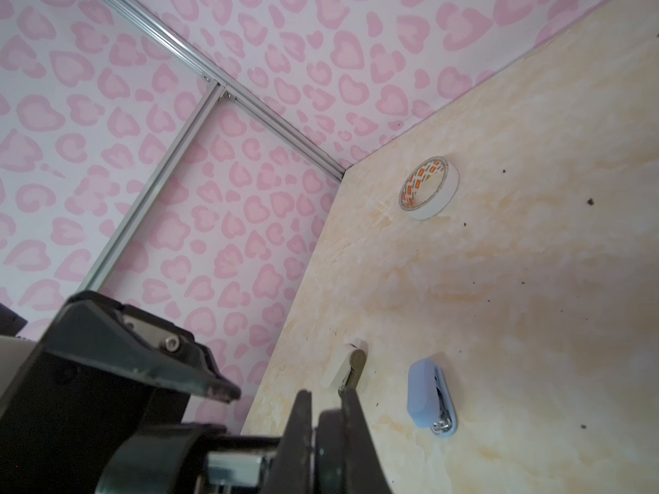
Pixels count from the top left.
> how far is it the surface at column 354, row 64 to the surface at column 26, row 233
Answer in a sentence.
The real-world distance between the surface at column 354, row 64 and the surface at column 26, row 233 is approximately 712 mm.
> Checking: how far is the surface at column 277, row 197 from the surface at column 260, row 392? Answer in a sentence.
The real-world distance between the surface at column 277, row 197 and the surface at column 260, row 392 is approximately 464 mm.
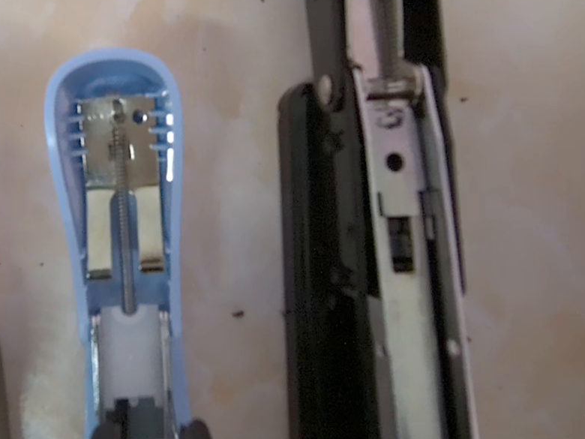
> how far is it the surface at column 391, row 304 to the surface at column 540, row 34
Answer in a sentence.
The real-world distance between the surface at column 391, row 304 and the surface at column 540, row 34 is approximately 88 mm.
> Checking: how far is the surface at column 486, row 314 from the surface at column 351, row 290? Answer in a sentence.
The real-world distance between the surface at column 486, row 314 and the surface at column 351, row 290 is approximately 50 mm.
